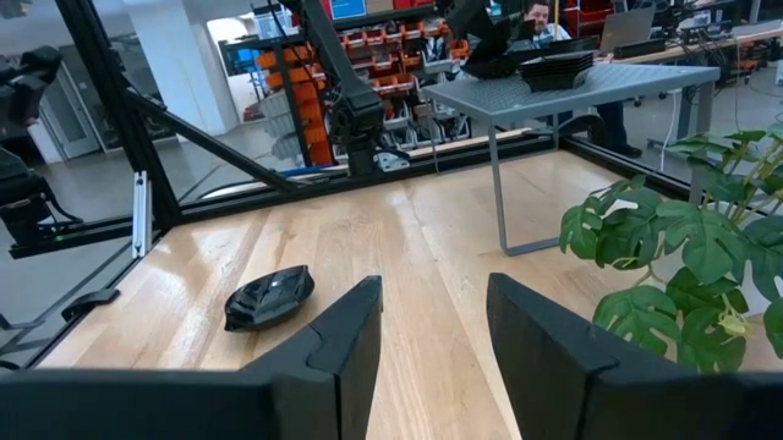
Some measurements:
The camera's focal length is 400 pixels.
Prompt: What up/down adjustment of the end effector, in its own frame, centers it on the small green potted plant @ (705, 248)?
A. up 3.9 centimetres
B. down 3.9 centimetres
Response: B. down 3.9 centimetres

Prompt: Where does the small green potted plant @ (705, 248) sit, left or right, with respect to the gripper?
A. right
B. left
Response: A. right

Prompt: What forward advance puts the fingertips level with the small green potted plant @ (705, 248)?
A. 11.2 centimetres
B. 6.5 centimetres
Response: A. 11.2 centimetres

